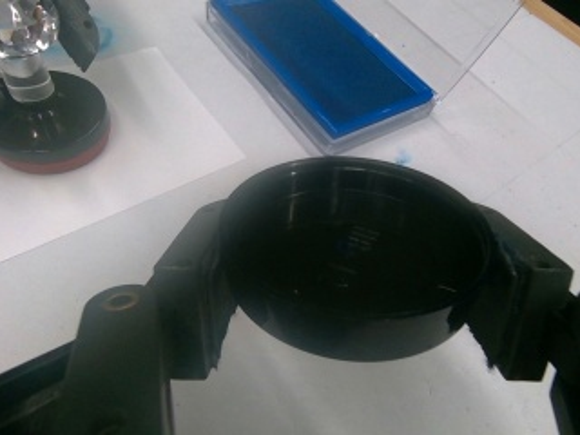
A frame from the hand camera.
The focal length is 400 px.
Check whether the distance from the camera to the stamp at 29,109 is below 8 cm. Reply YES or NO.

NO

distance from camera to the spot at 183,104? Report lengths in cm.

22.0 cm, roughly.

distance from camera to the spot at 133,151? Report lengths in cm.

Looks like 19.6 cm.

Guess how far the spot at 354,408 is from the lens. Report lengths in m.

The depth is 0.147 m.

